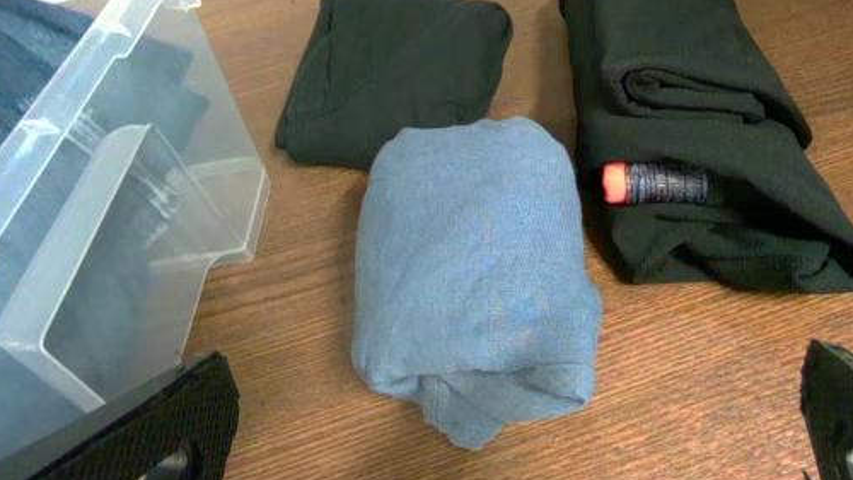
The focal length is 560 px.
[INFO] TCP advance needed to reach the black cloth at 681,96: 0.18m
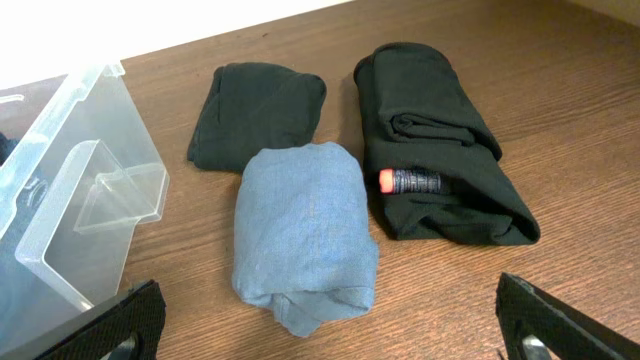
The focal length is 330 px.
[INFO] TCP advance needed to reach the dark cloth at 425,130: 0.18m
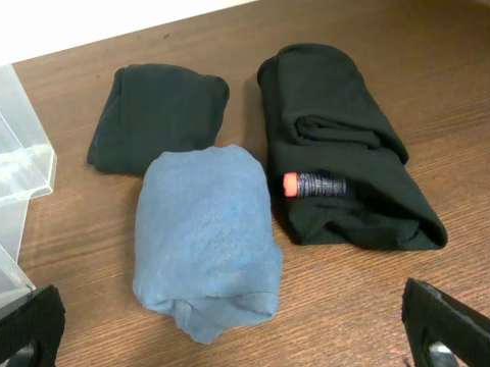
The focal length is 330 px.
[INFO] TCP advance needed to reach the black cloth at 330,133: 0.18m
